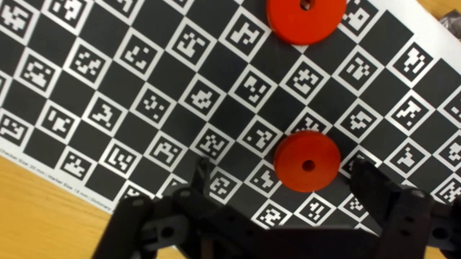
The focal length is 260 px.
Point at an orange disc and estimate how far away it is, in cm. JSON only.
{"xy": [308, 157], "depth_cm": 14.6}
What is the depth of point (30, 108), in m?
0.149
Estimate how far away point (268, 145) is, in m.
0.155
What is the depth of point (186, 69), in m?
0.141
